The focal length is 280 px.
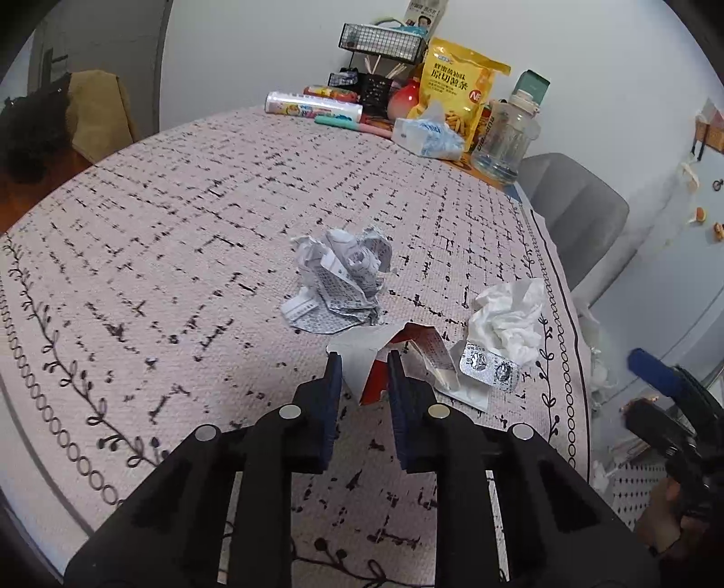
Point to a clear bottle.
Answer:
(504,135)

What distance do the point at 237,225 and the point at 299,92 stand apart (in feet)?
3.37

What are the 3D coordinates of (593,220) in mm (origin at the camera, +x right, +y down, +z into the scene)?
(651, -193, 563)

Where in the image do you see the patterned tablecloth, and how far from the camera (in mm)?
(181, 226), 192 mm

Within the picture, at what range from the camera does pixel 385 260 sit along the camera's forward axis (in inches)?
5.62

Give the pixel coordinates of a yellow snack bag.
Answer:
(456, 86)

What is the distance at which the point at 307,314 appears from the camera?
0.537ft

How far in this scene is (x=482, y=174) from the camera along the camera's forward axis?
53.7 cm

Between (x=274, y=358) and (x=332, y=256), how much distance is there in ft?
0.21

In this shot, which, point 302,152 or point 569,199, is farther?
point 569,199

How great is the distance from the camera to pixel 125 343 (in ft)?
0.38

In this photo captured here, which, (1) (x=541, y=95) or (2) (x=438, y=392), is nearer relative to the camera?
(2) (x=438, y=392)

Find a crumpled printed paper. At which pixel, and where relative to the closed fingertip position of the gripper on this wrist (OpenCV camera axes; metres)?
(345, 281), offset (-0.008, -0.039, 0.006)

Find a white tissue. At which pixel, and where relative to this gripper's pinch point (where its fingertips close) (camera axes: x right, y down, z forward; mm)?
(512,321), offset (102, -13, 37)

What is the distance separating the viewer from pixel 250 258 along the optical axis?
18.8cm

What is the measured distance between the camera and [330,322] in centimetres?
16.7

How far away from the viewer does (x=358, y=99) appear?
533 millimetres

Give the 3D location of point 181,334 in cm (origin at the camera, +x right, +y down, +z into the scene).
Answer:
(-10.3, 2.6, 13.4)

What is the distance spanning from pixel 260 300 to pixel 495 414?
0.549 feet

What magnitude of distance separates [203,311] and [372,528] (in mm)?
151

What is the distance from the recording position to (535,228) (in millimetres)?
415

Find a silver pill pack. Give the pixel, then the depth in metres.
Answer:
(489, 367), 0.136 metres
